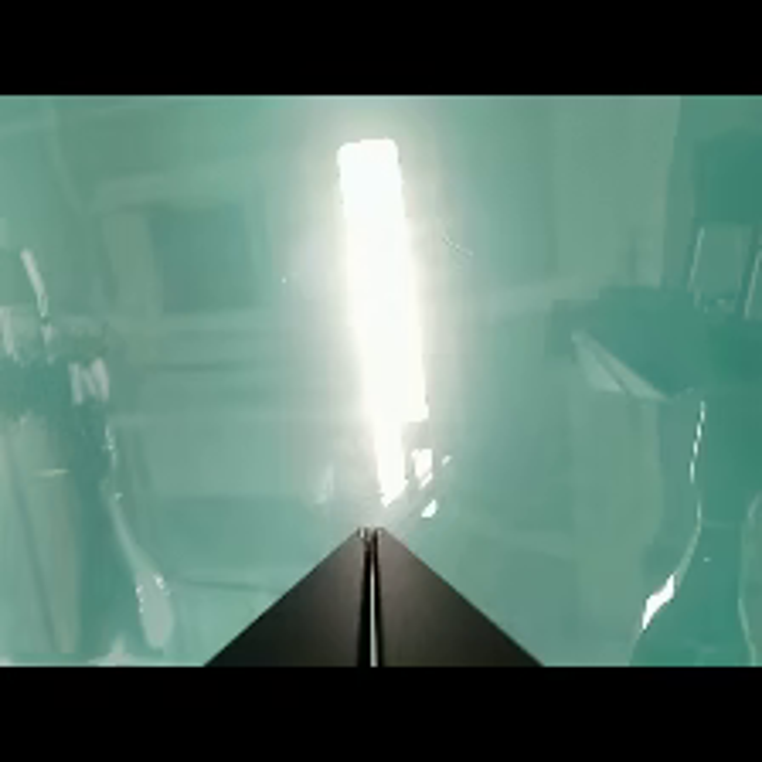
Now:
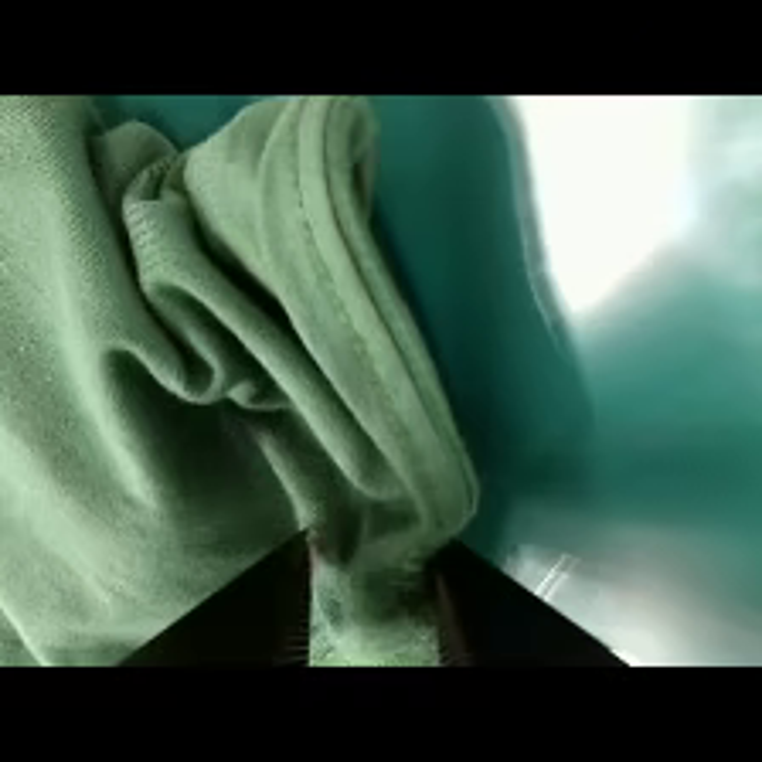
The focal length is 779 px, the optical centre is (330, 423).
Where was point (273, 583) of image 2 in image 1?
on the gripper
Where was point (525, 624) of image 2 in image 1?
on the gripper
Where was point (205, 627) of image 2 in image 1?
on the gripper
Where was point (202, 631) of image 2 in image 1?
on the gripper
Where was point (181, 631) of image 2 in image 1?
on the gripper
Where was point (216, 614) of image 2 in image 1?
on the gripper
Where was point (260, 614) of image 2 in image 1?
on the gripper
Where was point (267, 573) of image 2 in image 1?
on the gripper
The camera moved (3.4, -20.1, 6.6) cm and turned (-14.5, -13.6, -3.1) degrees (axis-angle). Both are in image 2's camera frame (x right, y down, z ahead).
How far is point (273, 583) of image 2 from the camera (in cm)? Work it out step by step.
Same point in image 1: it moves with the camera, so can't triangulate
Depth by eye ≈ 13.6 cm
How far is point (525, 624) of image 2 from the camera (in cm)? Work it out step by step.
Same point in image 1: it moves with the camera, so can't triangulate
Depth by eye ≈ 11.7 cm
